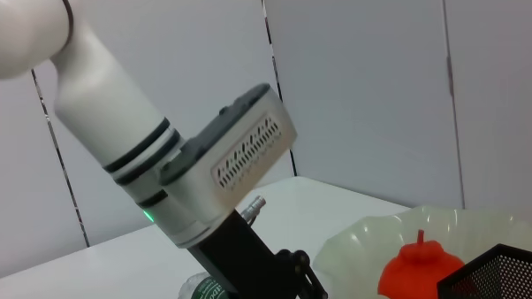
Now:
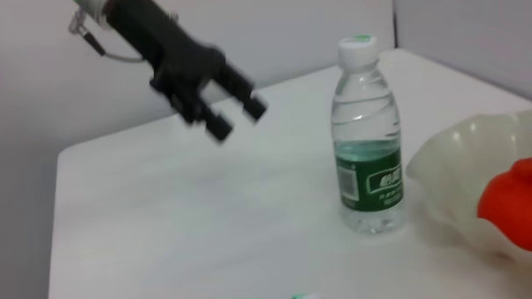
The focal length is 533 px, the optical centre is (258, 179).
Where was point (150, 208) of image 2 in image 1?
out of view
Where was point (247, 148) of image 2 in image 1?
[166, 270]
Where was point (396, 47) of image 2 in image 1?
[295, 175]
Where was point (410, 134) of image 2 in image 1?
[315, 243]
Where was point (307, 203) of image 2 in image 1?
out of view
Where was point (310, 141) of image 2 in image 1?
hidden
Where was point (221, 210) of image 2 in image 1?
out of view
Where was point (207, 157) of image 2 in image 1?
[125, 282]
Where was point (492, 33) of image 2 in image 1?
[371, 155]
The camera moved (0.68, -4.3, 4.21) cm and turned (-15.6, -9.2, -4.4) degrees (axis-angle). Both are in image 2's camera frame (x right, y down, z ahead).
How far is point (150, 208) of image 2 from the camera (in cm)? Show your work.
Match in image 1: out of view, so can't triangulate
Depth by eye ≈ 63.1 cm
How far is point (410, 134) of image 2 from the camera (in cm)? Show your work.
Match in image 1: (315, 243)
Lens distortion: small
Without the rotation = (315, 243) rotated by (15.6, 9.2, 4.4) degrees = (405, 104)
Parallax in y = 104 - 134 = -30 px
Pixels from centre = 104 - 179 = -75 px
Depth = (focal length * move down - pixels from centre * move ahead) / parallax = (533 * (-4.3) - (-75) * 4.21) / (-30) = (-2291.9 - (-315.75)) / (-30) = -1976.15 / (-30) = 65.9 cm
